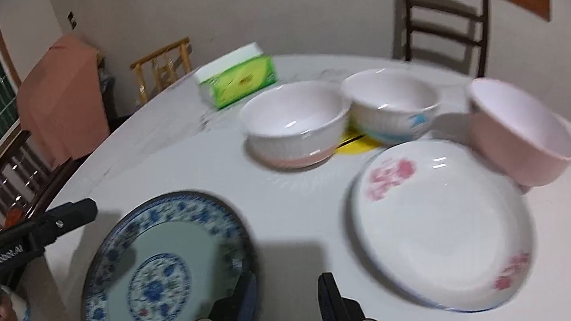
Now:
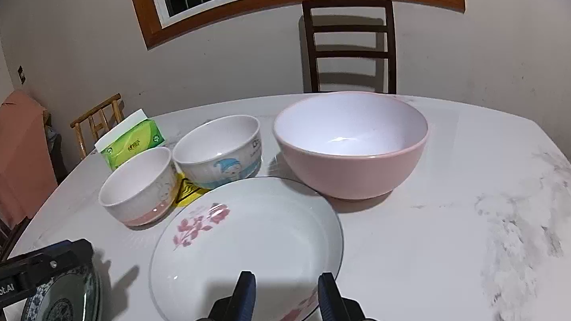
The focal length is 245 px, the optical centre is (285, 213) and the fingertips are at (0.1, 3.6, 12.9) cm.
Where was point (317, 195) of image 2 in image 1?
[500, 173]
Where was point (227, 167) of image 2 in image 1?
[418, 123]
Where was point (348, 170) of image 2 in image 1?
[531, 157]
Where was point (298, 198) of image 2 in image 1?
[484, 173]
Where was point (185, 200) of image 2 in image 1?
[345, 148]
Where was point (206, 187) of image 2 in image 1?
[378, 138]
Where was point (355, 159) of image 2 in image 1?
[537, 149]
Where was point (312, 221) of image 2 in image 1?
[496, 198]
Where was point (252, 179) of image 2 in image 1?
[442, 142]
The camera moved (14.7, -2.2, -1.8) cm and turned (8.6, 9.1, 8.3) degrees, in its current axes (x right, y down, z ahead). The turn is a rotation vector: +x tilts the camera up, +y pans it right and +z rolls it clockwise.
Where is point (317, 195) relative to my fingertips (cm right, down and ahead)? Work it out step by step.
Match in image 1: (500, 173)
Lens distortion: too large to triangulate
Depth ≈ 21.9 cm
Right of the camera = (x - centre x) × depth / focal length = (317 - 285) × 21.9 / 245 = 2.9 cm
Down from the camera = (y - centre y) × depth / focal length = (195 - 213) × 21.9 / 245 = -1.6 cm
Offset = (right, down, depth) - fingertips = (2.9, -1.6, 21.9) - (0.1, 3.6, 12.9) = (2.8, -5.2, 9.0) cm
Between the fingers? no
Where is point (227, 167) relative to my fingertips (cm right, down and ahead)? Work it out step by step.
Match in image 1: (418, 123)
Lens distortion: too large to triangulate
Depth ≈ 25.2 cm
Right of the camera ≈ -6.1 cm
Down from the camera ≈ -4.9 cm
Offset = (right, down, depth) - fingertips = (-6.1, -4.9, 25.2) - (0.1, 3.6, 12.9) = (-6.2, -8.5, 12.3) cm
Between the fingers? no
